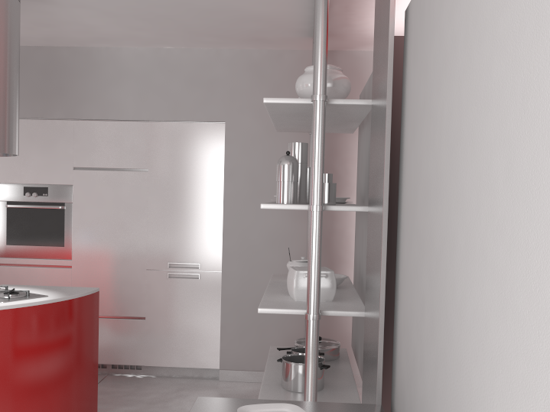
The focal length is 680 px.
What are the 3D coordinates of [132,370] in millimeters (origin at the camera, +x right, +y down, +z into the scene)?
(-1144, 1323, 5404)

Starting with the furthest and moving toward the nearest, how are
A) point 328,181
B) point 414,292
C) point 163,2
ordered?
point 163,2 → point 328,181 → point 414,292

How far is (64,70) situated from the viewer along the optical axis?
5.35 m

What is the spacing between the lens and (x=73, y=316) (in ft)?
12.5

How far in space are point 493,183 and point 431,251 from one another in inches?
25.5

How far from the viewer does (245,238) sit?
209 inches

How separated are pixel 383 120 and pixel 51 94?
3.52 meters

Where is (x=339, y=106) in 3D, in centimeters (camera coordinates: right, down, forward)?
(31, -49, 335)

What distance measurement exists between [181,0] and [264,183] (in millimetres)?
1710

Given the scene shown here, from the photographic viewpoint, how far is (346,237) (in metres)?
5.27

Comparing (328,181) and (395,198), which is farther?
(328,181)

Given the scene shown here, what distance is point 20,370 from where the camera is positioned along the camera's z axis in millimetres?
3483

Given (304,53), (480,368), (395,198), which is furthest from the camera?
(304,53)

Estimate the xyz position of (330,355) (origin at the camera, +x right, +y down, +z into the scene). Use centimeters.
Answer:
(36, 96, 435)

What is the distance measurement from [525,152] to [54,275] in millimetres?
4799

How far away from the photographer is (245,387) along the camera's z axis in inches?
202

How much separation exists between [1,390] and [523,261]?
302 cm

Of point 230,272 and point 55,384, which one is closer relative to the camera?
point 55,384

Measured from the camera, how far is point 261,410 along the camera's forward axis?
90.0 inches

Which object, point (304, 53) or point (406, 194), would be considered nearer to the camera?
point (406, 194)

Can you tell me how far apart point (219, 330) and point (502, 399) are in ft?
13.9

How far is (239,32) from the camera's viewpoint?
4.75 metres

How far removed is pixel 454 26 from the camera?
174 cm
